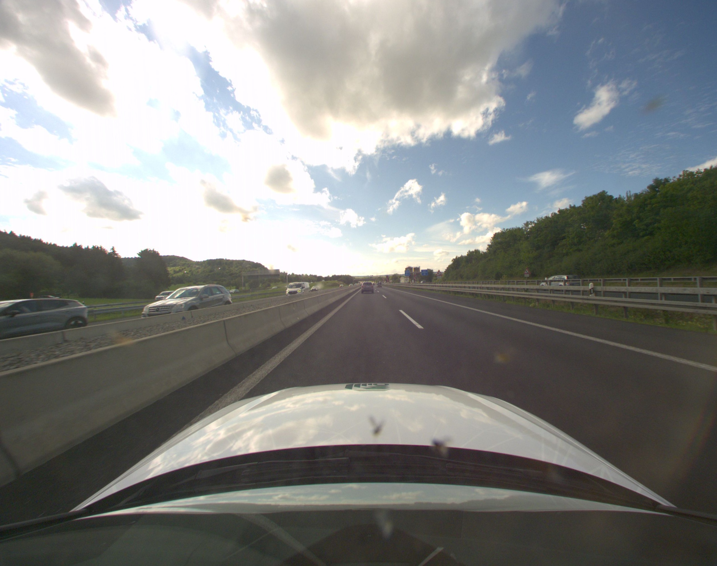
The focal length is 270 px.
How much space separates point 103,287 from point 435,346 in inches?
4239

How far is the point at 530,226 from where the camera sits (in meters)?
58.1

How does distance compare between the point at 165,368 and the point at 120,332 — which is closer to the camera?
the point at 165,368

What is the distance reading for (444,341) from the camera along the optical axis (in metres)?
6.79

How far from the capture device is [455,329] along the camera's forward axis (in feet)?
27.6

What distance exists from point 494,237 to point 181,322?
81849mm

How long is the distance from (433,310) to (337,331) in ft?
23.5

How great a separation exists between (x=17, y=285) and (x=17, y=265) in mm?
9646

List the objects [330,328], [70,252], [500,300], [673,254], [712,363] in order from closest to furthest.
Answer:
[712,363] → [330,328] → [500,300] → [673,254] → [70,252]

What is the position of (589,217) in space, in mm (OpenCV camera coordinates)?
(35955, -10089, 42689)

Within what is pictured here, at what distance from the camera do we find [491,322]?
9611 mm

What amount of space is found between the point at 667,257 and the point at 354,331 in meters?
40.0

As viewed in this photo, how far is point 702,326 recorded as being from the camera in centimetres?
806

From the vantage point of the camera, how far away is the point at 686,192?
32.1m

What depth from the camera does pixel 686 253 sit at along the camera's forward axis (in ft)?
84.4

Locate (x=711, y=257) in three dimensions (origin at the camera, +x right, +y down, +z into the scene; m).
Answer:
(32.42, -2.21, 24.98)

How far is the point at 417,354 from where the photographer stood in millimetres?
5640

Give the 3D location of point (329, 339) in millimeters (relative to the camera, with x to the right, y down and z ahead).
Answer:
(-932, 1566, 7323)

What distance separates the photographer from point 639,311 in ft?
38.4

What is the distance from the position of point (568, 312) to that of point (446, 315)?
17.6 ft

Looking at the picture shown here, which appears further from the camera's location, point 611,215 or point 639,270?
point 611,215

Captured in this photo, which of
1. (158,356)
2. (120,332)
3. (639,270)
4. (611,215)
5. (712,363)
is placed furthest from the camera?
(611,215)

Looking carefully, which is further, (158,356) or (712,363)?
(712,363)
